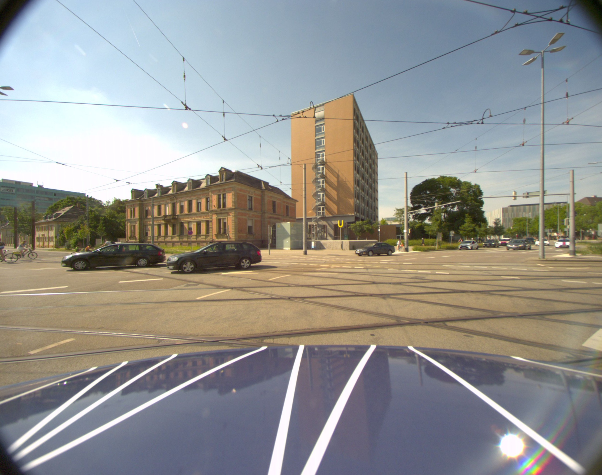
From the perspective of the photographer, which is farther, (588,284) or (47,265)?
(47,265)

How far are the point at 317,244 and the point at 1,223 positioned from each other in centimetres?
3248

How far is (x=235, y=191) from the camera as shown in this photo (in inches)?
1332

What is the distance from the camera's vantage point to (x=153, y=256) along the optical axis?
1243cm

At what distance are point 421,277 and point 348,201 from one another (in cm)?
4608

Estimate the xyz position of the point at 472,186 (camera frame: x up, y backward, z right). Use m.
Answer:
(13.85, -54.92, 44.39)

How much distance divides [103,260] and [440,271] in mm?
17765

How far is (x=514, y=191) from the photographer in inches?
818

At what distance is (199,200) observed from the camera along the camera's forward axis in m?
39.6

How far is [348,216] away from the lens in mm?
53867

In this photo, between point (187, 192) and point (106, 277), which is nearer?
point (106, 277)

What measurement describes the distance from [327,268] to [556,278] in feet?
31.3

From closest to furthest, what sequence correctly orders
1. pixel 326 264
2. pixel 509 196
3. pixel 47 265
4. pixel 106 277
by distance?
pixel 106 277 → pixel 326 264 → pixel 47 265 → pixel 509 196

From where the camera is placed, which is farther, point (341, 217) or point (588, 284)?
point (341, 217)

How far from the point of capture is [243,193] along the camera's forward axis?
116 feet

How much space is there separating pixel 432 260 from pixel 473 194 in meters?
51.3

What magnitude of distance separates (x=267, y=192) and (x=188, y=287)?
3409 centimetres

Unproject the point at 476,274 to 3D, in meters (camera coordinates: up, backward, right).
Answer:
(-1.57, -9.71, 8.02)

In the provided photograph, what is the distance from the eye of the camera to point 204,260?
10.1m

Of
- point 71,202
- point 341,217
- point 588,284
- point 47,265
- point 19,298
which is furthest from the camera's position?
point 71,202

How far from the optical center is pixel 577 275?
30.1 feet

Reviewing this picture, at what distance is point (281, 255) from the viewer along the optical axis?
23817mm

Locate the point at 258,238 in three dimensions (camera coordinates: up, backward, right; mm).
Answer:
(303, -38708, -8038)
